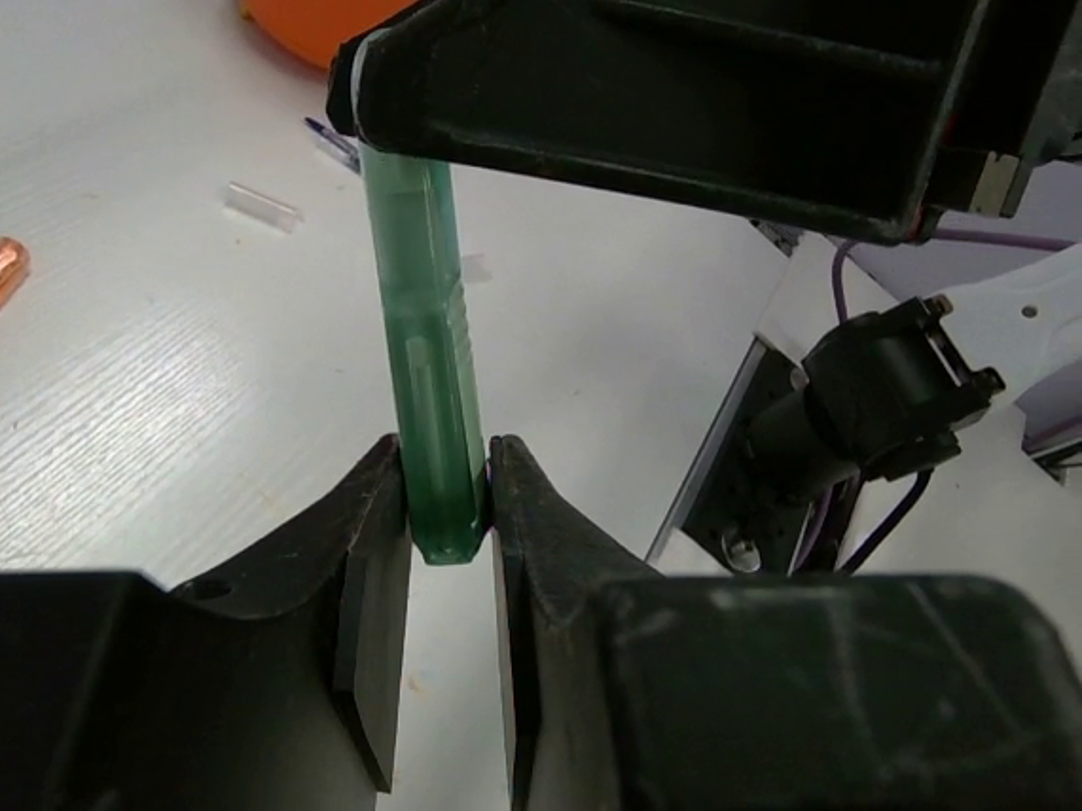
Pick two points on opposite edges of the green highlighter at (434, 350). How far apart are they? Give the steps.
Actual size ~ 1.3 cm
Opposite edges: (389, 357), (470, 346)
Size in pixels = sqrt((470 - 389)**2 + (357 - 346)**2) = 82 px
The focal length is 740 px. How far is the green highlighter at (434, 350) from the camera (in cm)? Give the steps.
Distance from the camera = focal length * actual size / size in pixels = 740 * 1.3 / 82 = 11.7 cm
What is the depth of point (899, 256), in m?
0.682
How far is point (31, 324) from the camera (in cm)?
33.0
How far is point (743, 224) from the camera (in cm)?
65.6
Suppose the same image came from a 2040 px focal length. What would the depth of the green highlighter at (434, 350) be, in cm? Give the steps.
Distance from the camera = focal length * actual size / size in pixels = 2040 * 1.3 / 82 = 32.3 cm
